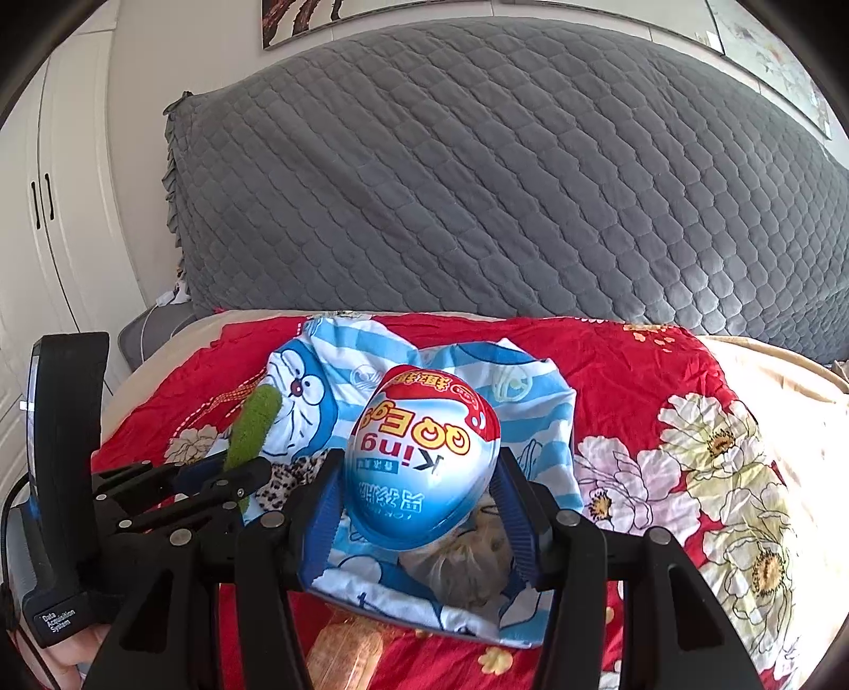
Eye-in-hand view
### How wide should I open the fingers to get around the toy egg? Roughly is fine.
5 cm

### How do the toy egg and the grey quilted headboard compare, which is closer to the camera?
The toy egg

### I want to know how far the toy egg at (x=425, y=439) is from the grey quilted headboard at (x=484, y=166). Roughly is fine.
49 cm

